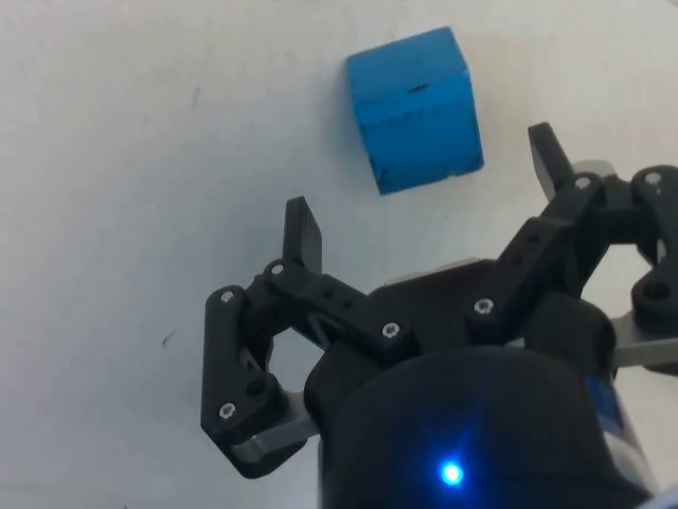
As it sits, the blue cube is 5.5 cm tall.
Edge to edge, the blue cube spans 4.8 cm.
